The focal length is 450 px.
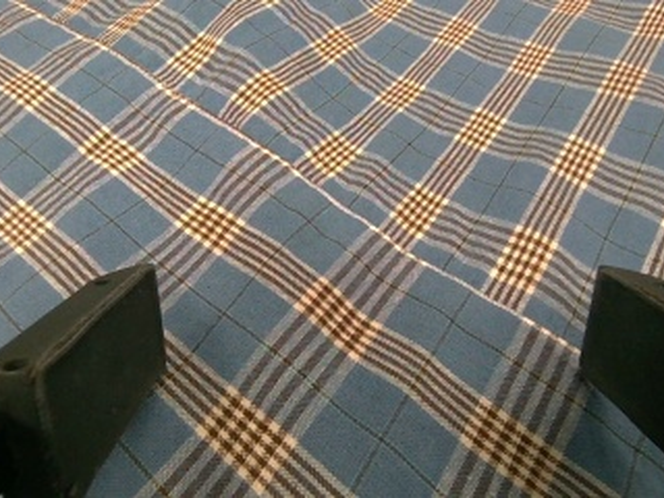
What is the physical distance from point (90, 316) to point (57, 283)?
62mm

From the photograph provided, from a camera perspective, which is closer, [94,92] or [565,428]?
[565,428]

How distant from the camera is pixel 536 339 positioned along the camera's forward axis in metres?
0.11

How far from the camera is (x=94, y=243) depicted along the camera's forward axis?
12.3 cm

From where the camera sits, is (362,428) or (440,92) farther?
(440,92)

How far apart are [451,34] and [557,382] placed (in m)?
0.15

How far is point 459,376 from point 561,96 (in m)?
0.12

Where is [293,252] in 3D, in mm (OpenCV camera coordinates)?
(-11, 1, 125)

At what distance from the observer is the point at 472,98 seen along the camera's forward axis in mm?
166

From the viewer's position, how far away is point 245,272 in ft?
0.40

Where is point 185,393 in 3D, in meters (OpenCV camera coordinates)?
(-0.029, 0.029, 0.090)

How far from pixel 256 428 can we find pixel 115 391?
1.53 inches

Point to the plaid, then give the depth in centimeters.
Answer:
(357, 208), 13.6 centimeters

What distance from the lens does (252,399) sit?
104mm

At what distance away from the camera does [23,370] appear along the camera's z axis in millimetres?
54

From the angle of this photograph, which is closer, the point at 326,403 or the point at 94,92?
the point at 326,403

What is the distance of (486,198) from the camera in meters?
0.14

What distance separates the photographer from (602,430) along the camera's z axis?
0.286 feet
